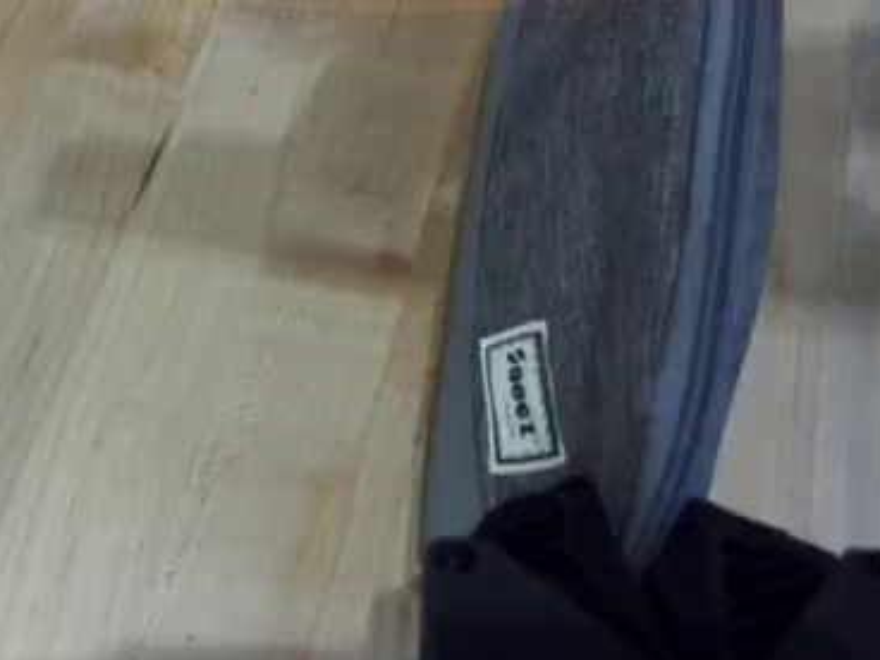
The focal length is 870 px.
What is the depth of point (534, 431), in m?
0.21
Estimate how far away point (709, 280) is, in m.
0.18
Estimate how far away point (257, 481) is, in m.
0.25
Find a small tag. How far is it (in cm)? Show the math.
Position in the image: (524, 445)
Opposite edges: (508, 330), (528, 472)
Span in pixels = √((528 − 508)² + (472 − 330)²) = 143 px
Real span ≈ 3.6 cm
Depth = focal length × real span ÷ span in pixels = 870 × 3.6 ÷ 143 = 21.9 cm
